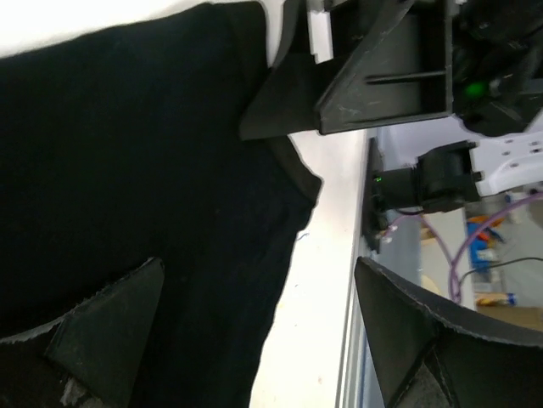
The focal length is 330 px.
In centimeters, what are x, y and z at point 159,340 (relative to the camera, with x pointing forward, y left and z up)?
(14.7, 5.3, -6.0)

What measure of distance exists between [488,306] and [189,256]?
2.064 metres

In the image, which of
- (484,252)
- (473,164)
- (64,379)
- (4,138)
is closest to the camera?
(64,379)

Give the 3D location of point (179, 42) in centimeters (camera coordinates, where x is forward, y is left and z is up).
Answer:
(17.4, 5.2, 8.7)

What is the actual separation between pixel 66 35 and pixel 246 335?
0.176 meters

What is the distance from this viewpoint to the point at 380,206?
19.97 inches

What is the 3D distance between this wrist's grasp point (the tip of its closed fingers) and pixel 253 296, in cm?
8.1

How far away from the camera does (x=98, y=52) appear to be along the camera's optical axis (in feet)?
0.439

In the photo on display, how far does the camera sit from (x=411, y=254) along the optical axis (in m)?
0.829

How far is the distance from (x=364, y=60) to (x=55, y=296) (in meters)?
0.165

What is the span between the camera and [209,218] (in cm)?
18.6

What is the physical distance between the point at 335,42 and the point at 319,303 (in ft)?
0.735

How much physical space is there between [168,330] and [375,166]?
0.467 metres

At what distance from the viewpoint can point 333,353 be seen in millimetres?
330

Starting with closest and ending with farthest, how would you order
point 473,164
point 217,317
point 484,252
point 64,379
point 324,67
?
point 64,379 < point 217,317 < point 324,67 < point 473,164 < point 484,252

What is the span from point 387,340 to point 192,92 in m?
0.154

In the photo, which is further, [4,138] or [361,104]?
[361,104]

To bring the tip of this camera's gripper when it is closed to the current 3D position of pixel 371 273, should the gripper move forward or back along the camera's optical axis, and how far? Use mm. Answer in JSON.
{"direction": "back", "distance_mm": 22}

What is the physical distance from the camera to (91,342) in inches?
3.54

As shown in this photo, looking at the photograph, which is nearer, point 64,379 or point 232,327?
point 64,379

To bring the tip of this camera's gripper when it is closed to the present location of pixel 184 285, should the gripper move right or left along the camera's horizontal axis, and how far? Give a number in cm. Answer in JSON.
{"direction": "left", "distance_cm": 3.8}

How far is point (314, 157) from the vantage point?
338mm

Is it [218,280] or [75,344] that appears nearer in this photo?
[75,344]

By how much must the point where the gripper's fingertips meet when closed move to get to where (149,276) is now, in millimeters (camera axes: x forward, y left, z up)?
(-15, 43, -4)

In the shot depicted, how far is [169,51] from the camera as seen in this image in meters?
0.168

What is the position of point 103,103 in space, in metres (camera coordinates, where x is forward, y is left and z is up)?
(0.134, 0.071, 0.042)

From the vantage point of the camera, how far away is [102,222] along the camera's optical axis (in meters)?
0.129
